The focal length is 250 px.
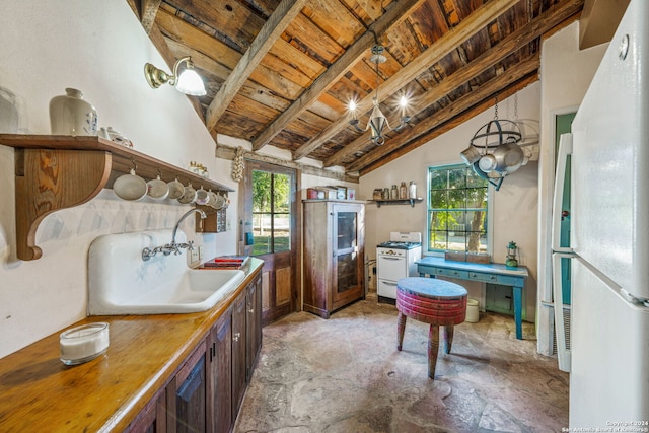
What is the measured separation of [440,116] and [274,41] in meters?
2.55

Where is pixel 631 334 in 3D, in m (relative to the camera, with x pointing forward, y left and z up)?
(0.43, -0.52, -0.20)

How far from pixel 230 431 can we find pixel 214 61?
246 centimetres

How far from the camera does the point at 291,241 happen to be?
3551 millimetres

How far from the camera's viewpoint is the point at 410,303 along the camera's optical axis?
87.7 inches

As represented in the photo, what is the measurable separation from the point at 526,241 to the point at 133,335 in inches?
162

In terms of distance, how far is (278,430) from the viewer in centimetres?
162

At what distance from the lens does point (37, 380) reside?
2.17 feet

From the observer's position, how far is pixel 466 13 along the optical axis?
2059 mm

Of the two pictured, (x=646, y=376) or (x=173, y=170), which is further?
(x=173, y=170)

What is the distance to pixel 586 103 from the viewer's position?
0.79 m

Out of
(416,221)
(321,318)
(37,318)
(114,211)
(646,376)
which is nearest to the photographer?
(646,376)

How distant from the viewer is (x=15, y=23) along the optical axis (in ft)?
2.53

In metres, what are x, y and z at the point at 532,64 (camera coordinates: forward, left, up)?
(2.80, -2.30, 1.68)

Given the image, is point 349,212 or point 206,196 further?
point 349,212

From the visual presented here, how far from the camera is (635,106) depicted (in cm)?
41

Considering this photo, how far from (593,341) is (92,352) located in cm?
139

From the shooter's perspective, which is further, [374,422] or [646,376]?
[374,422]

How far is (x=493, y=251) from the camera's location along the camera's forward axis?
354cm

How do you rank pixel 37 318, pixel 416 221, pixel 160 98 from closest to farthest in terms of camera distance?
pixel 37 318, pixel 160 98, pixel 416 221

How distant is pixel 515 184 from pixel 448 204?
2.84 ft

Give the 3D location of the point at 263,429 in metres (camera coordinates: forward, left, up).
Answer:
(1.63, 0.39, -1.37)

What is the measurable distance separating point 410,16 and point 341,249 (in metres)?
2.69
